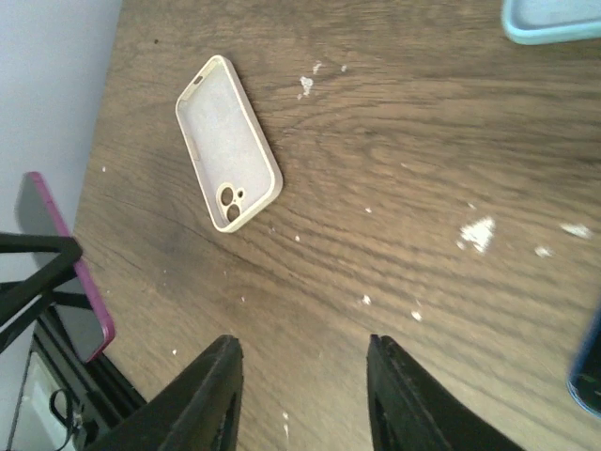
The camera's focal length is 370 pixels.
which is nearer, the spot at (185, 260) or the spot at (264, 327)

I'd say the spot at (264, 327).

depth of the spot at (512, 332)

18.4 centimetres, roughly.

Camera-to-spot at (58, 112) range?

Its depth is about 51.6 centimetres.

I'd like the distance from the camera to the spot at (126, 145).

That's 43.8 centimetres.

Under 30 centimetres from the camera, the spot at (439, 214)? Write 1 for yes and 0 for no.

1

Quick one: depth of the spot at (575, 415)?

It's about 16.6 centimetres away.

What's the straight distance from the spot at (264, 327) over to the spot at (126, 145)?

It's about 29.5 centimetres.

